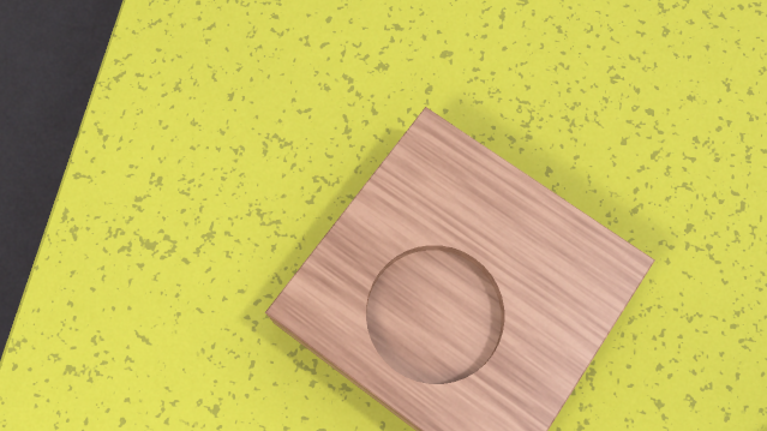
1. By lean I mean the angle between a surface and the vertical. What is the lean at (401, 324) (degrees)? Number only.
90
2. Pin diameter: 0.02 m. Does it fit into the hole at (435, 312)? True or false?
true
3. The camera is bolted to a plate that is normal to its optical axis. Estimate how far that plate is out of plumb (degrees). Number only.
74
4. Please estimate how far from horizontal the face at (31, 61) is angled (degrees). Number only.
90
